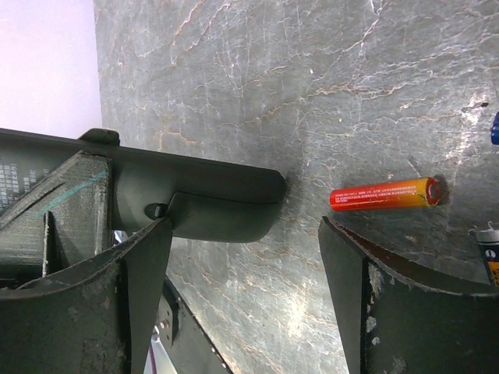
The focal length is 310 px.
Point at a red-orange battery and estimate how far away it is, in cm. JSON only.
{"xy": [415, 192], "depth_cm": 10.7}
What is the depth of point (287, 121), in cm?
16.5
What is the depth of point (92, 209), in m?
0.130
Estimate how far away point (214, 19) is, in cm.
20.6
